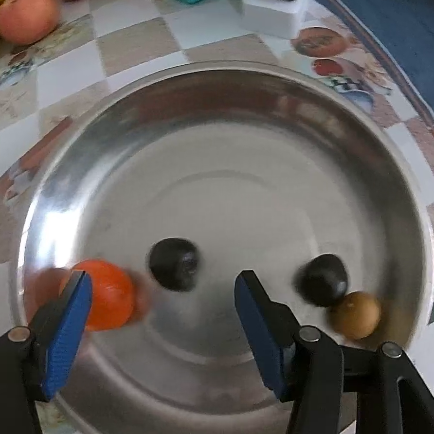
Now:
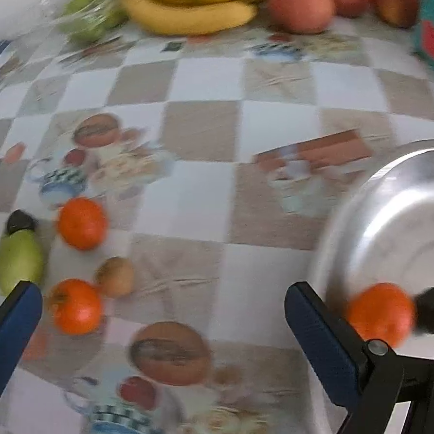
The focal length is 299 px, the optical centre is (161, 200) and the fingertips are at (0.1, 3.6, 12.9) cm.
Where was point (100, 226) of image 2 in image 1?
out of view
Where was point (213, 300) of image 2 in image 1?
out of view
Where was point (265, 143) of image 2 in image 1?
[0, 170]
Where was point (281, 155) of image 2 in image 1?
[10, 176]
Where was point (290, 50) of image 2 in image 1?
[21, 67]
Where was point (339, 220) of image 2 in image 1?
[27, 223]
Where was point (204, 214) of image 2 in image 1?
out of view
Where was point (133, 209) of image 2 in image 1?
out of view
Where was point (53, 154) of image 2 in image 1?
out of view
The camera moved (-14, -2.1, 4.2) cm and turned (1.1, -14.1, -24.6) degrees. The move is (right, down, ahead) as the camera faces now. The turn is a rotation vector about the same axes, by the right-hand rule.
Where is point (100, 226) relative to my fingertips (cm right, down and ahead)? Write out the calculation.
In image 1: out of view, so can't triangulate
Estimated depth ≈ 20.5 cm
Right of the camera = (x - centre x) · depth / focal length = (100 - 161) · 20.5 / 299 = -4.2 cm
Down from the camera = (y - centre y) · depth / focal length = (226 - 200) · 20.5 / 299 = 1.8 cm
From the fingertips = (right, down, depth) - fingertips = (-4.2, 1.8, 20.5) - (0.1, 3.6, 12.9) = (-4.3, -1.8, 7.6) cm
Between the fingers? no
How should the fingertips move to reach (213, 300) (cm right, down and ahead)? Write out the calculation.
In image 1: out of view, so can't triangulate
Estimated depth ≈ 17.8 cm
Right of the camera ≈ 3.3 cm
Down from the camera ≈ 6.3 cm
From the fingertips = (right, down, depth) - fingertips = (3.3, 6.3, 17.8) - (0.1, 3.6, 12.9) = (3.2, 2.7, 4.9) cm
Between the fingers? no
